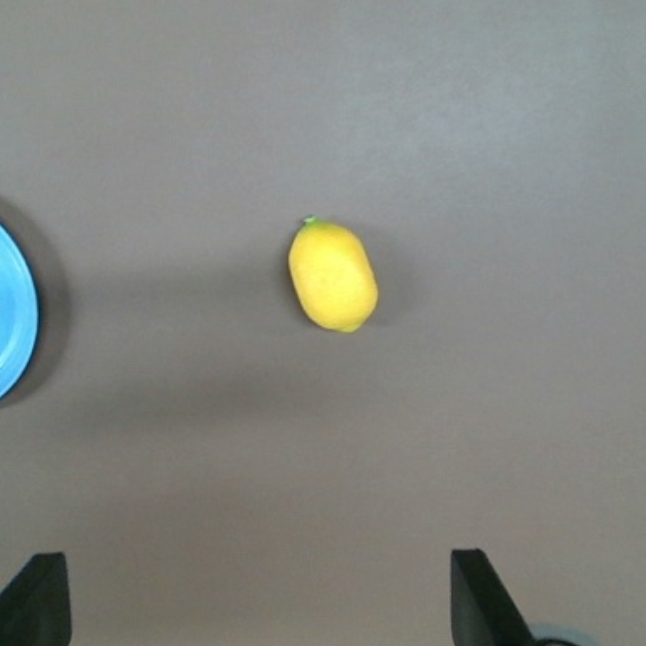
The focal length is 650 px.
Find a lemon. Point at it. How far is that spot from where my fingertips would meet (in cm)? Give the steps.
Where the fingertips would meet: at (261, 559), depth ≈ 16.4 cm
Lemon: at (331, 270), depth ≈ 47.0 cm
Forward = object depth - fingertip depth = 47.0 - 16.4 = 30.6 cm
Right of the fingertips ≈ 3.0 cm
Down from the fingertips ≈ -9.7 cm
Total distance = sqrt(forward^2 + right^2 + down^2) = sqrt(30.6^2 + 3.0^2 + (-9.7)^2) = 32.2 cm
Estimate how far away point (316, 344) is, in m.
0.548
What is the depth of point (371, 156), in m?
0.511
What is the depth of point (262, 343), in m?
0.550
